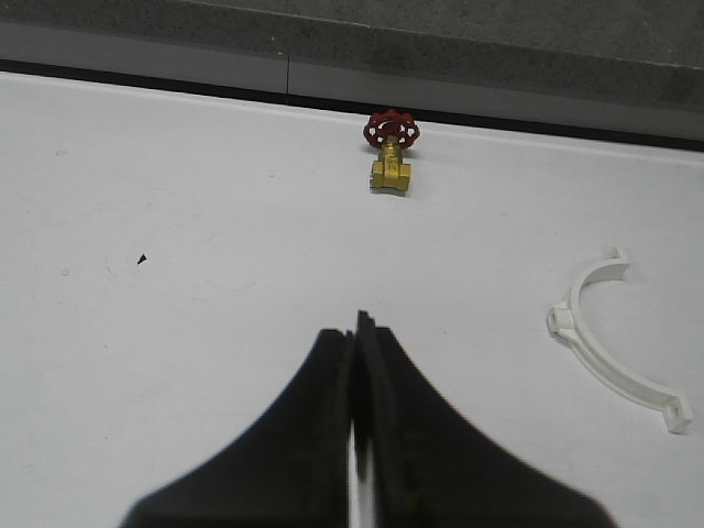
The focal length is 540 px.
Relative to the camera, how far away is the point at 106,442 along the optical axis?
12.22 inches

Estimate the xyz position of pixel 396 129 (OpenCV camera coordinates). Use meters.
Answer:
(0.041, -0.103, 0.503)

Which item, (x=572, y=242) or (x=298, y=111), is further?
(x=298, y=111)

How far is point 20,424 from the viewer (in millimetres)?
313

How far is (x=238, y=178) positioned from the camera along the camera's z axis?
0.479 metres

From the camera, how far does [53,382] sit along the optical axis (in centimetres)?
33.2

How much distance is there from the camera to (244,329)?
0.373 meters

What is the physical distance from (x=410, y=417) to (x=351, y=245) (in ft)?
1.172

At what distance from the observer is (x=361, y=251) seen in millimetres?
435

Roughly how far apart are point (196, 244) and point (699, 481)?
0.373 metres

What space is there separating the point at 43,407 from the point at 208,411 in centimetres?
9.5

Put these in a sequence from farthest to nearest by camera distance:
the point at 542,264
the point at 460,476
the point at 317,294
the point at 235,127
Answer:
the point at 235,127, the point at 542,264, the point at 317,294, the point at 460,476

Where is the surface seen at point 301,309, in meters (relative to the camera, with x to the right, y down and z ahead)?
(-0.037, 0.051, 0.389)

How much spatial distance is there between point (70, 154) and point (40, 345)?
198 mm

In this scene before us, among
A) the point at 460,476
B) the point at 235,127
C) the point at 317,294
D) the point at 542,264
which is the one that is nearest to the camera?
the point at 460,476

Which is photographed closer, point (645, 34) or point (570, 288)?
point (570, 288)

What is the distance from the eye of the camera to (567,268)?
445 millimetres

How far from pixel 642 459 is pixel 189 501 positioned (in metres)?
0.357

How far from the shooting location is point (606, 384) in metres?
0.369

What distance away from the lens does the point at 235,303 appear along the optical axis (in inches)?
15.24

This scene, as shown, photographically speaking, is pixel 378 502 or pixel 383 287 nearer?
pixel 378 502

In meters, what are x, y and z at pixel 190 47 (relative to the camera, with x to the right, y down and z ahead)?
(-0.158, -0.187, 0.530)

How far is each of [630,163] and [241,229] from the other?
1.311 ft
